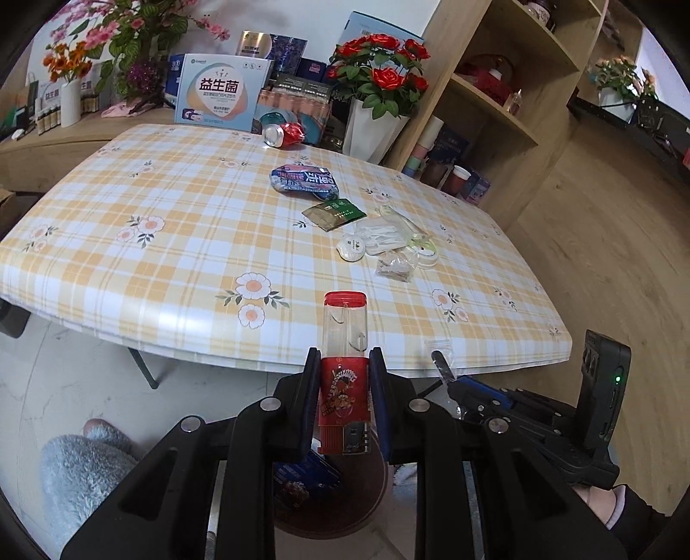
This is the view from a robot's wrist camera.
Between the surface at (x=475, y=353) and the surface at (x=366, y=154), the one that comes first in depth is the surface at (x=475, y=353).
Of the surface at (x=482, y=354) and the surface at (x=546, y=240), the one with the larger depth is the surface at (x=546, y=240).
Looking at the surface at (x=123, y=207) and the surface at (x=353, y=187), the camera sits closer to the surface at (x=123, y=207).
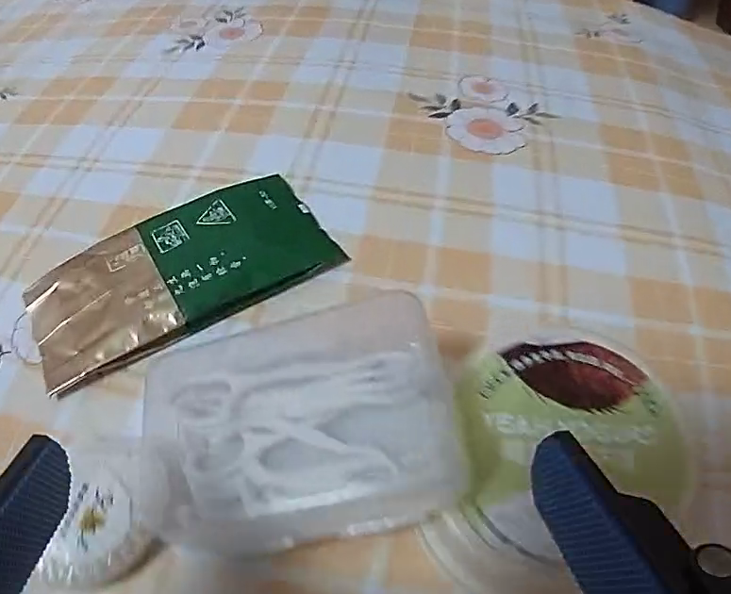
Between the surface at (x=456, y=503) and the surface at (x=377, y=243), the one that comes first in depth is the surface at (x=456, y=503).
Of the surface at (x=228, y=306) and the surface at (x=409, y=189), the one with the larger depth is the surface at (x=409, y=189).
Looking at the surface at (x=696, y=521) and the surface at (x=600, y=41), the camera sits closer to the surface at (x=696, y=521).
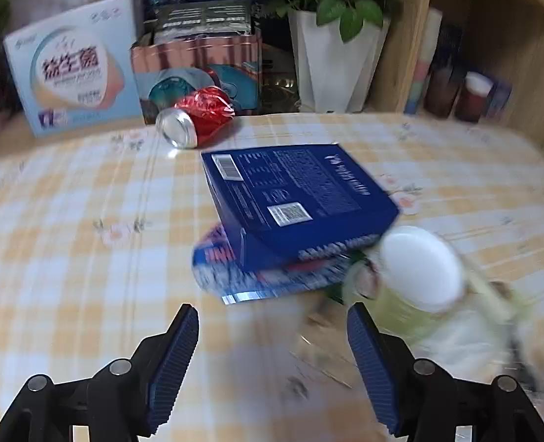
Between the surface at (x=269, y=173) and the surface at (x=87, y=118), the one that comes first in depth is the surface at (x=269, y=173).
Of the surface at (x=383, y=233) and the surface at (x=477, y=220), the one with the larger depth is the surface at (x=477, y=220).
